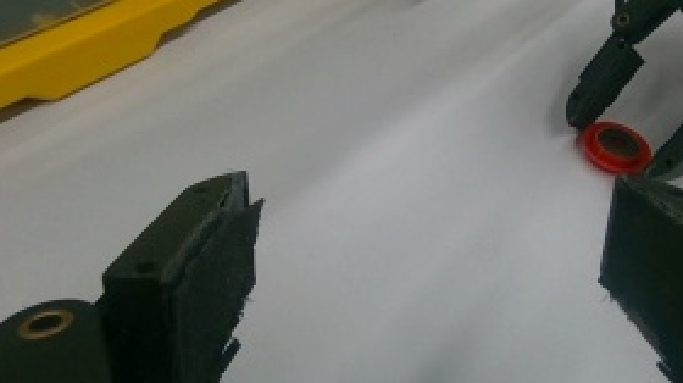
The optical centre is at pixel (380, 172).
(1) What is the position of the red disc expressed in the camera frame? Axes: x right, y down, z forward. Answer in millimetres.
Solution: (102, -8, 226)
